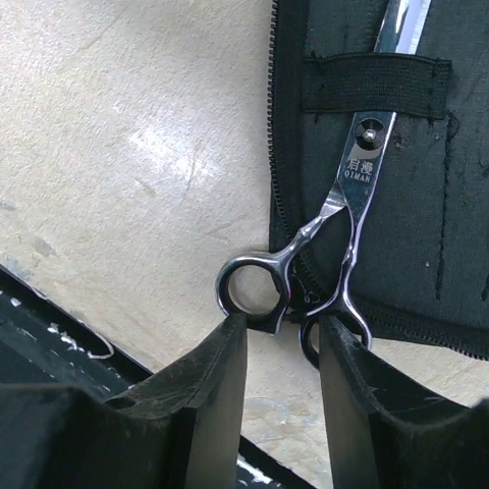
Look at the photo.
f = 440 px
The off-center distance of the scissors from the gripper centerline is 0.02 meters to the right.
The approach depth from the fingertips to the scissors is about 0.02 meters.
